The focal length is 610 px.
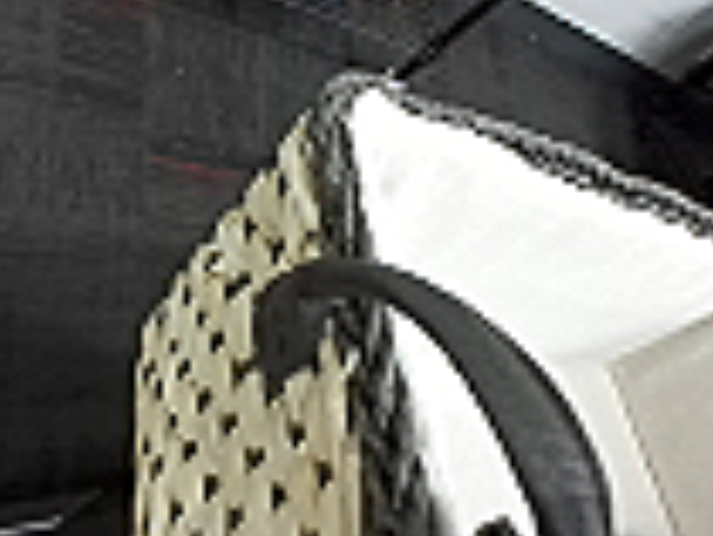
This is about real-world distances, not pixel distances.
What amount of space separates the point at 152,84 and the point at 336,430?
0.966 m

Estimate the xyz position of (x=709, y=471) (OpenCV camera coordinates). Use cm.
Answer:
(24.1, 13.9, 39.0)

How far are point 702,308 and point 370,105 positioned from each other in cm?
31.1

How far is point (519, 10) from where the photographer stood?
5.286 feet

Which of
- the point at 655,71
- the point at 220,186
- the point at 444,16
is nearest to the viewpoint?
the point at 220,186

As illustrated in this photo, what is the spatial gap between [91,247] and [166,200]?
5.40 inches

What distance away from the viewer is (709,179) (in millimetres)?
2043

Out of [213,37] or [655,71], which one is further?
[655,71]

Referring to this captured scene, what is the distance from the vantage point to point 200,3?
1.116 m

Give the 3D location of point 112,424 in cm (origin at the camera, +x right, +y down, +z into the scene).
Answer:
(-32.2, 20.8, 83.3)

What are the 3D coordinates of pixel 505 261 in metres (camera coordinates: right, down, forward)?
(0.082, -0.004, 0.329)

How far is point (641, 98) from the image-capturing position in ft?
6.599

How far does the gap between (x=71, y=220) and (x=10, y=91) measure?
0.639 feet

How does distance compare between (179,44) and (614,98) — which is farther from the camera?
(614,98)

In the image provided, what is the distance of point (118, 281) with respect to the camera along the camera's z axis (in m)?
0.897

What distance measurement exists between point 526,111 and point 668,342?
1292mm

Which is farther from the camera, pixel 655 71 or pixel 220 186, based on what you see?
pixel 655 71

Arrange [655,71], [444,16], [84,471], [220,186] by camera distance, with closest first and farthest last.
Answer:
[84,471], [220,186], [444,16], [655,71]

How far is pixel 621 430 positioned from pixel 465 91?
46.97 inches

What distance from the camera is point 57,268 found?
85.6cm

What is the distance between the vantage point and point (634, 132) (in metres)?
1.950

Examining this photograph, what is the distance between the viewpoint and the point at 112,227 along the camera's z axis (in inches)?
36.04

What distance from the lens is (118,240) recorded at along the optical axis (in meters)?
0.914
